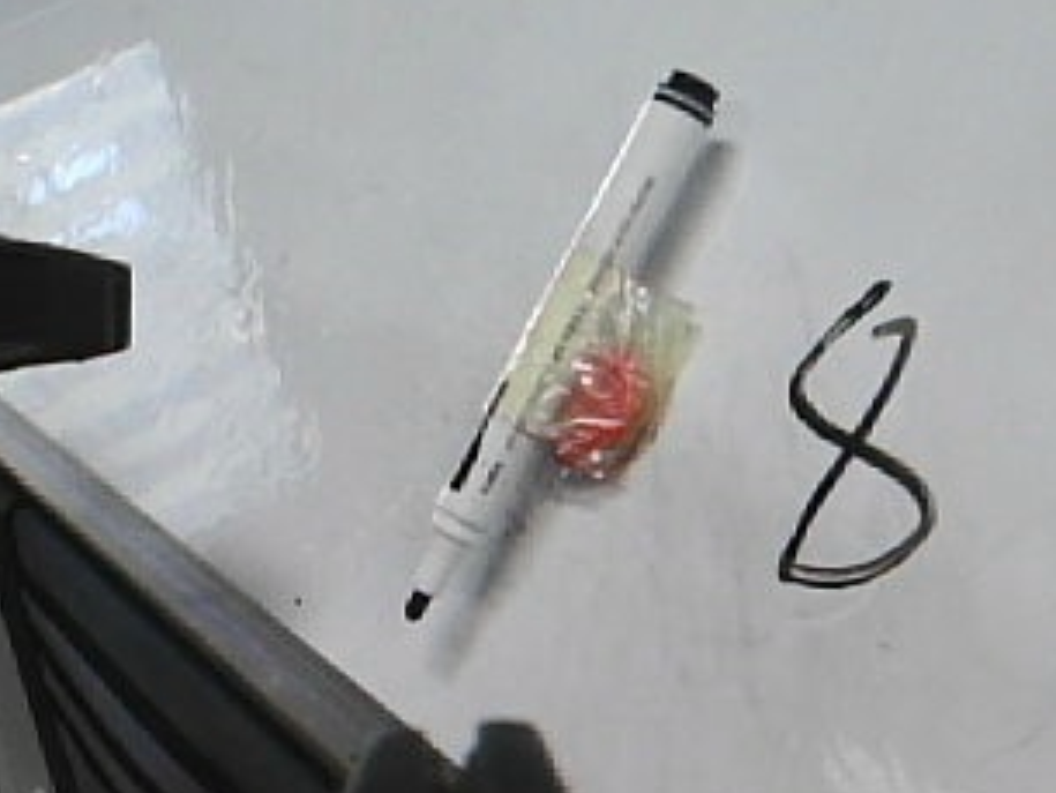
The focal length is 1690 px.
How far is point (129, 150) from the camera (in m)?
0.66
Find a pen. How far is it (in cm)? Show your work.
Pixel: (645, 181)
Endpoints: (419, 616), (697, 78)
Size in pixels = √((697 - 419)² + (616 - 78)²) = 606 px
Physical size ≈ 14.8 cm
Depth = focal length × physical size / size in pixels = 1690 × 14.8 / 606 = 41.3 cm
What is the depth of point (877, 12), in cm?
36.9
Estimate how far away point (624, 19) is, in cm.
44.1
